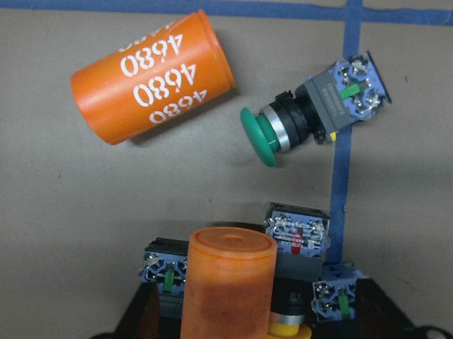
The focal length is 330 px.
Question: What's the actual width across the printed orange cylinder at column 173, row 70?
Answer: 4.4 cm

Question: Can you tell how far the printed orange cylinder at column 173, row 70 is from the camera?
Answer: 16.6 cm

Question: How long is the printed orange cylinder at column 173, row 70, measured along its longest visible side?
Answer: 7.9 cm

